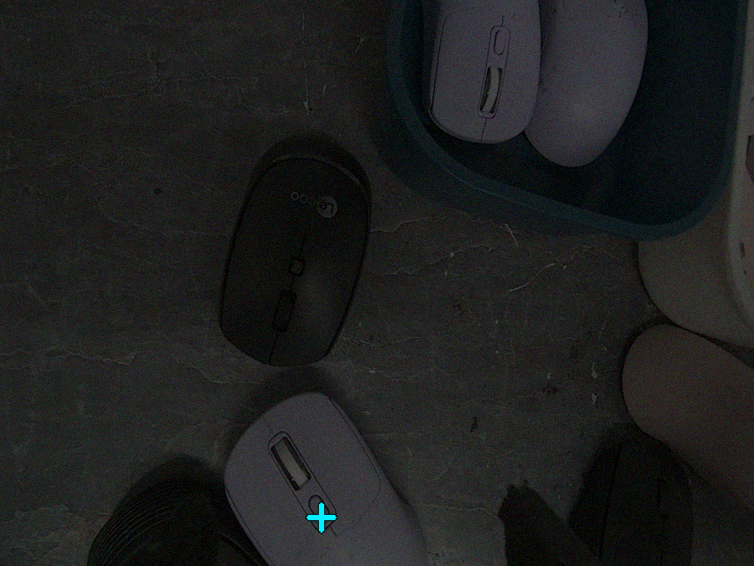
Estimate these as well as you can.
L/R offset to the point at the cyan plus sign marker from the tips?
0.016 meters to the left
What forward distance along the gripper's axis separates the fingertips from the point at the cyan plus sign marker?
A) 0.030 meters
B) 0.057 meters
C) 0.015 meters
B
